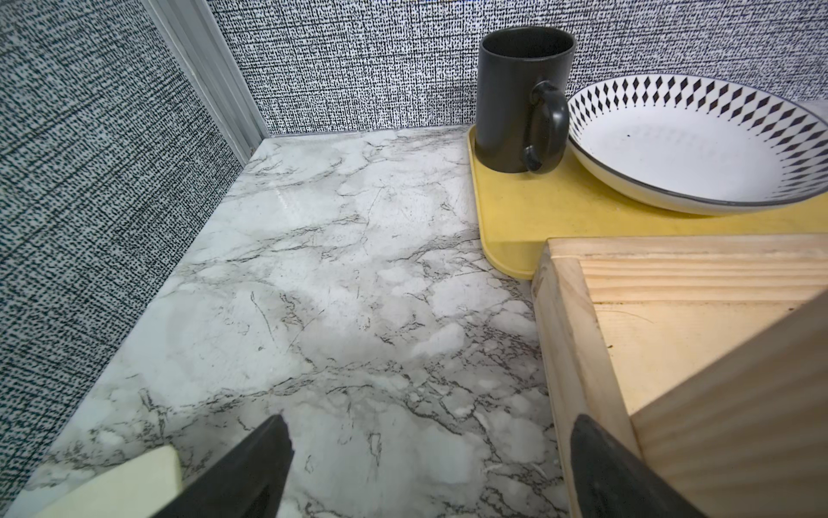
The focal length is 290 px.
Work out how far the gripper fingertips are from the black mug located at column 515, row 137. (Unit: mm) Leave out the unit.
243
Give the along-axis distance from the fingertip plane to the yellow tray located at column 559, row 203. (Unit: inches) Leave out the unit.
7.4
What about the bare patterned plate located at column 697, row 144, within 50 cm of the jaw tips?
Yes
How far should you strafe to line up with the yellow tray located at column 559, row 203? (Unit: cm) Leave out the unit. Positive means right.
12.1
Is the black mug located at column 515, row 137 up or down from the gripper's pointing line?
up
